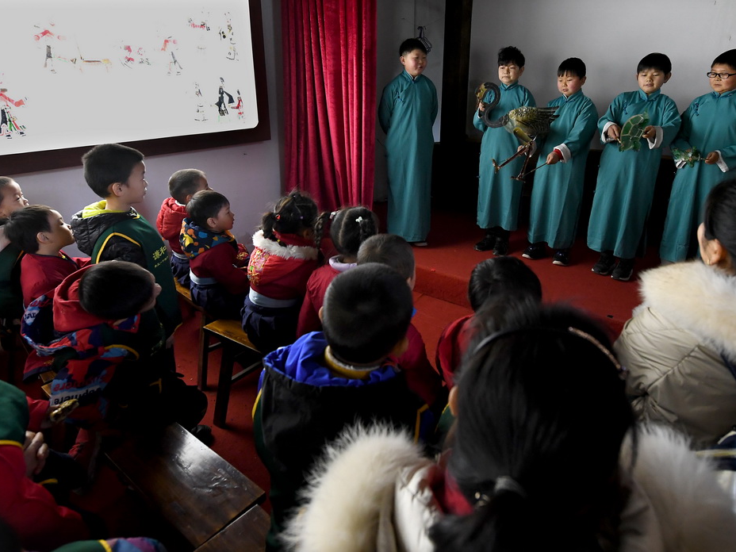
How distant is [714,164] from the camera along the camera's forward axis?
233cm

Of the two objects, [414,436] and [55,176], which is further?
[55,176]

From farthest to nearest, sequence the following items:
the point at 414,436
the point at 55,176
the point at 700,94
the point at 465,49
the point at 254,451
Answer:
the point at 465,49 → the point at 700,94 → the point at 55,176 → the point at 254,451 → the point at 414,436

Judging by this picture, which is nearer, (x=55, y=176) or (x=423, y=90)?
(x=55, y=176)

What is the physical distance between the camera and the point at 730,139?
231cm

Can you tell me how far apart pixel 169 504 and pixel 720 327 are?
117cm

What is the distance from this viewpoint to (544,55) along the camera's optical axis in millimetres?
3300

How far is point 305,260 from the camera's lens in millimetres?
1714

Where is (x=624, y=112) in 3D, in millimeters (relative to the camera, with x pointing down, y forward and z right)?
(-933, 2539, 1462)

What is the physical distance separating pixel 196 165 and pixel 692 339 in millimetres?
2745

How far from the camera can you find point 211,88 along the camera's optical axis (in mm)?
2789

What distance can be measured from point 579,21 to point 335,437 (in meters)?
3.41

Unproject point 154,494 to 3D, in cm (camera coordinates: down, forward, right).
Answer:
(52, 108, -51)

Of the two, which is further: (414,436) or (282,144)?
(282,144)

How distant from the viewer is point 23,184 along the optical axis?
2.20 m

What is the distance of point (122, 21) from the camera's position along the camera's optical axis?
237 centimetres

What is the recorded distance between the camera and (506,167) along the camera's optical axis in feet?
9.49

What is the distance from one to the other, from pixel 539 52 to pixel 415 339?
2976mm

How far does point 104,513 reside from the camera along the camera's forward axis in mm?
1487

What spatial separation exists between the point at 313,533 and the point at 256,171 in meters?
2.95

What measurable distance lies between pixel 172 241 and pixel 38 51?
1.05 metres

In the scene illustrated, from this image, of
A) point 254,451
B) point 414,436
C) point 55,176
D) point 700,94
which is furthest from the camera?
point 700,94

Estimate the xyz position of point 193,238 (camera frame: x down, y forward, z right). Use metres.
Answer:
(-0.16, 1.94, -0.74)
